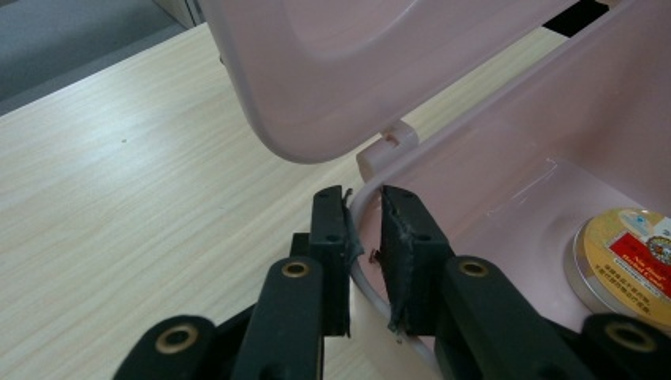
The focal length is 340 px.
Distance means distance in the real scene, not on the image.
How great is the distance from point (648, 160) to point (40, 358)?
1.296 feet

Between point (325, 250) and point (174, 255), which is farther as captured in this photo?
point (174, 255)

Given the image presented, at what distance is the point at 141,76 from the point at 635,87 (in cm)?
40.5

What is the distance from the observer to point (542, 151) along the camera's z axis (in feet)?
0.775

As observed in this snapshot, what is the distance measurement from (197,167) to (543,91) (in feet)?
0.792

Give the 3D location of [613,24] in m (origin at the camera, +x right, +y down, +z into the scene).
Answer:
(0.141, -0.084, 0.173)

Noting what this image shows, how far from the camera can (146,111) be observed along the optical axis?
316 mm

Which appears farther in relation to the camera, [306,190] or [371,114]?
[306,190]

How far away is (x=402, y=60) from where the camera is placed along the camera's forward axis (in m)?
0.108

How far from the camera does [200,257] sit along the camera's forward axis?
0.231 m

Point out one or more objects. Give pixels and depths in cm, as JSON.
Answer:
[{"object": "box", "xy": [505, 159], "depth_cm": 20.2}, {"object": "table", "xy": [133, 173], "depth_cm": 27.6}]

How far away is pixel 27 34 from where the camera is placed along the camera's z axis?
5.390ft

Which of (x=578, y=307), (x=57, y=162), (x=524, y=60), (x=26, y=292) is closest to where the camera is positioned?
(x=578, y=307)

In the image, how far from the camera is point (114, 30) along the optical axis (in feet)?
5.338

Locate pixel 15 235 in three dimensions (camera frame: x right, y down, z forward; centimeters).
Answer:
(-23.6, 3.3, 25.0)

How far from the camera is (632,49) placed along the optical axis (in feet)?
0.616

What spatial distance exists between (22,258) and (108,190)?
0.226 feet

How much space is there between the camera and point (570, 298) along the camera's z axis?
0.667 feet
